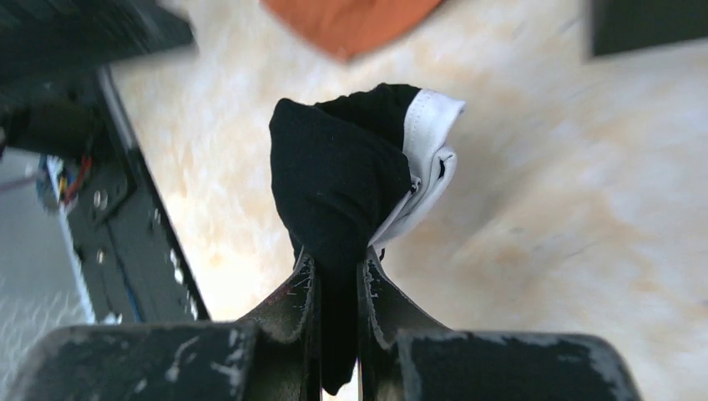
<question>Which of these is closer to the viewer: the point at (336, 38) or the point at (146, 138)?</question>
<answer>The point at (336, 38).</answer>
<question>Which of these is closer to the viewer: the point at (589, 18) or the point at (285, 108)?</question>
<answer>The point at (285, 108).</answer>
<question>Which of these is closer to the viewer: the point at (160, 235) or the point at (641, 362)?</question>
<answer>The point at (641, 362).</answer>
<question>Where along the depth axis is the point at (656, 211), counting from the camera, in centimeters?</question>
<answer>About 17.1cm.</answer>
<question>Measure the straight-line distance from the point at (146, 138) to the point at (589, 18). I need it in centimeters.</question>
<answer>Close to 36.4cm.</answer>
